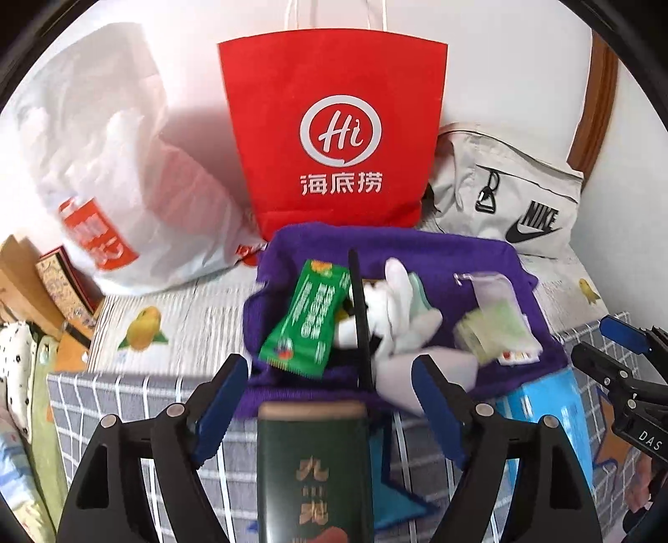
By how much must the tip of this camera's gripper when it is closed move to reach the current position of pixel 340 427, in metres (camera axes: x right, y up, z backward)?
(0.008, -0.059, -0.028)

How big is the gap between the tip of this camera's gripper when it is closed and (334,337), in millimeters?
93

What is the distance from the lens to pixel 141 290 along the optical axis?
0.280 meters

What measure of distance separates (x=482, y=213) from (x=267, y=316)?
0.309 metres

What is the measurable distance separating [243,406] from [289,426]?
41 millimetres

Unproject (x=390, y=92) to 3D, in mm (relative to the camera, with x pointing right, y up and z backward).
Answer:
(61, 198, -195)

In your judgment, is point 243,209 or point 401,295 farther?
point 243,209

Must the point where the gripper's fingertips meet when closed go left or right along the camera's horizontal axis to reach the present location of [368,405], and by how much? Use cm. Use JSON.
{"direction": "right", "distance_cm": 3.1}

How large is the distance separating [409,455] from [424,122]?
13.27 inches

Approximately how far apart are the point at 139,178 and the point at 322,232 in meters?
0.221

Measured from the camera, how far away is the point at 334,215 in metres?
0.320

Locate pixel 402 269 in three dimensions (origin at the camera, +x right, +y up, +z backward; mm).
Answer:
(74, 21, -255)

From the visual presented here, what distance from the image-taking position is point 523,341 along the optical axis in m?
0.225

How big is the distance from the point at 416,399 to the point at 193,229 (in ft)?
0.887

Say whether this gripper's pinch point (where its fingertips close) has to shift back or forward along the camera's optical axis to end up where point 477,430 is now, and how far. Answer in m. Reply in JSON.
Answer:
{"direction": "back", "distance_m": 0.068}

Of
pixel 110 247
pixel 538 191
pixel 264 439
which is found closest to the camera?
pixel 264 439

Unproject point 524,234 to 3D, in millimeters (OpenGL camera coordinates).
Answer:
(299, 86, -304)

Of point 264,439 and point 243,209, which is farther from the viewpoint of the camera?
point 243,209

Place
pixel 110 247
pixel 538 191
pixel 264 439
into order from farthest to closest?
1. pixel 538 191
2. pixel 110 247
3. pixel 264 439

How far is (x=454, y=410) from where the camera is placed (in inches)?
2.78

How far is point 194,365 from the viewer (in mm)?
244

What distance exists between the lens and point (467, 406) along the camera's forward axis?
0.071 metres

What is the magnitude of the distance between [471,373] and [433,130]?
10.03 inches

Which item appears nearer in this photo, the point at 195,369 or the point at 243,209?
the point at 195,369

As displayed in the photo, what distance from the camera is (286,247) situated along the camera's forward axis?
0.308 m

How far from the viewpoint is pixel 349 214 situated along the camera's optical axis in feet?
1.052

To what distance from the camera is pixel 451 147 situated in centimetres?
28.8
